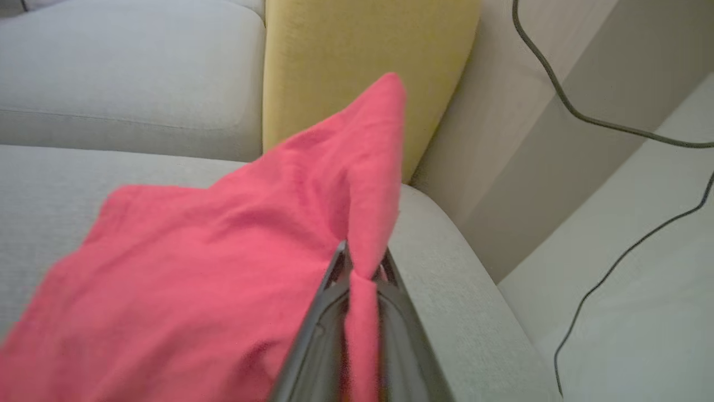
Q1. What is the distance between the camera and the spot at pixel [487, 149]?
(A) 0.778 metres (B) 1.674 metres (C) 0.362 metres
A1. C

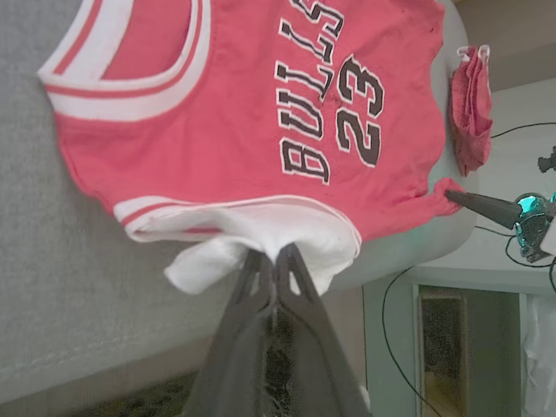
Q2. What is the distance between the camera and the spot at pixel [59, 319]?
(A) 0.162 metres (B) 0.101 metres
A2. A

